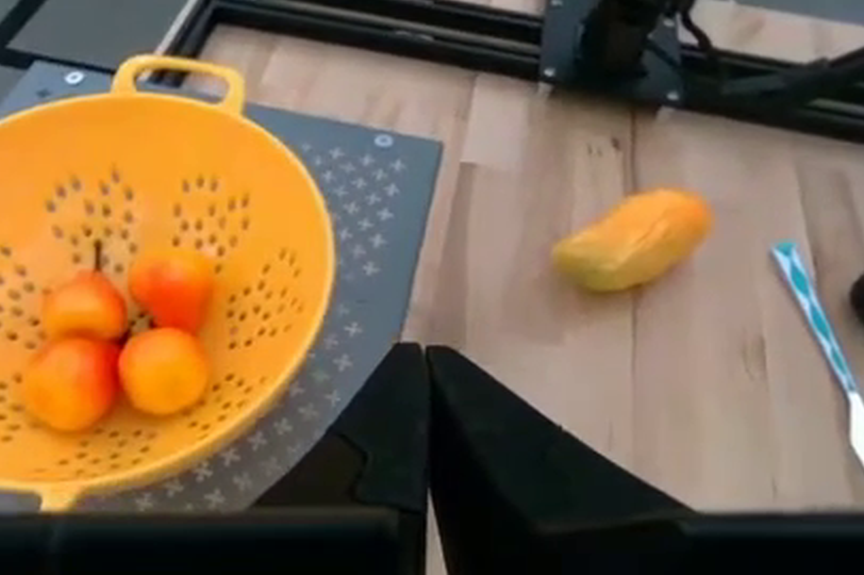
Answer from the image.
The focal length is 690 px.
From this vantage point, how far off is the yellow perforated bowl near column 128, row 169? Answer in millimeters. Around 278 millimeters.
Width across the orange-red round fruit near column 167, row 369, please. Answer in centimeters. Around 2.9 centimeters.
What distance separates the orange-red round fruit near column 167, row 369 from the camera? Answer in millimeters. Around 234 millimeters.
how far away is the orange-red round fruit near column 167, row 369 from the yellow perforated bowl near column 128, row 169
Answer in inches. Around 3.6 inches.
